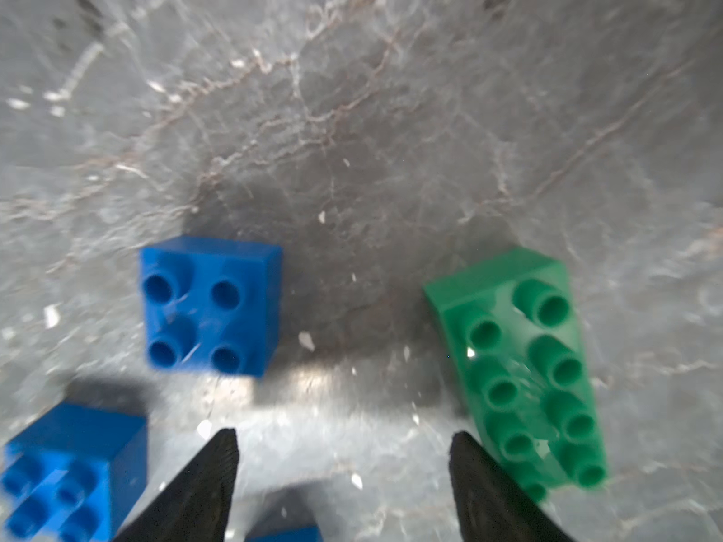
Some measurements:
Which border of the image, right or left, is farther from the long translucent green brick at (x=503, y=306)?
left

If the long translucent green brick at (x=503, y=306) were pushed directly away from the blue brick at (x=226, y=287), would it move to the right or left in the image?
right

